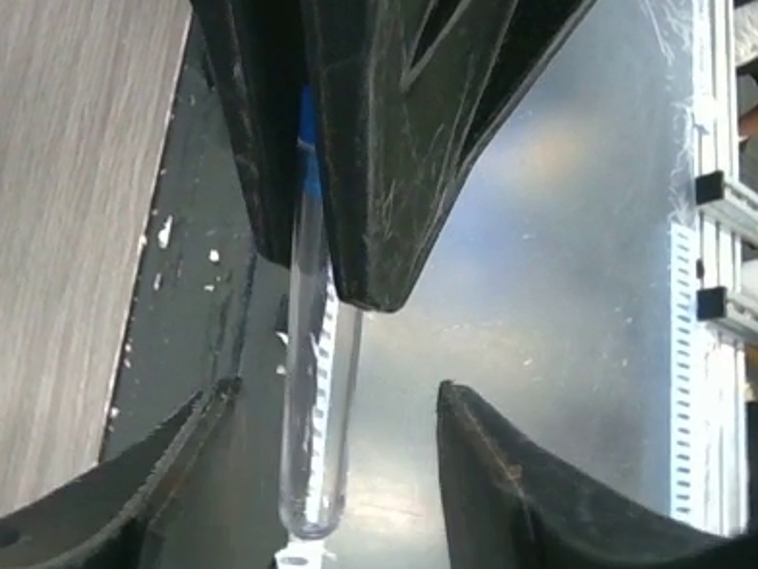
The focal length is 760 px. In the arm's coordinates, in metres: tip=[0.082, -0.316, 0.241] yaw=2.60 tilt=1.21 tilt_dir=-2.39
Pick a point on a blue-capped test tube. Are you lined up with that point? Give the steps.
Blue-capped test tube: at (325, 328)
Spot straight below the gripper: (39, 443)
Gap right in the image ≈ -0.016 m (measured parallel to the ground, though from here the point appears right of the landing spot)
Gap up in the image ≈ 0.008 m
Image right, in the arm's axes = (cos(yaw), sin(yaw)) = (cos(2.60), sin(2.60)) = (-0.857, 0.516)
Image up, in the arm's axes = (-sin(yaw), cos(yaw)) = (-0.516, -0.857)
Move = gap right × image right + gap up × image up = -0.016 × (-0.857, 0.516) + 0.008 × (-0.516, -0.857) = (0.010, -0.015) m
Goal = tip + move = (0.082, -0.316) + (0.010, -0.015) = (0.092, -0.331) m
Distance to move = √(0.010² + (-0.015)²) = 0.018 m
Lined up (within 0.02 m)? 0.018 < 0.02, so yes
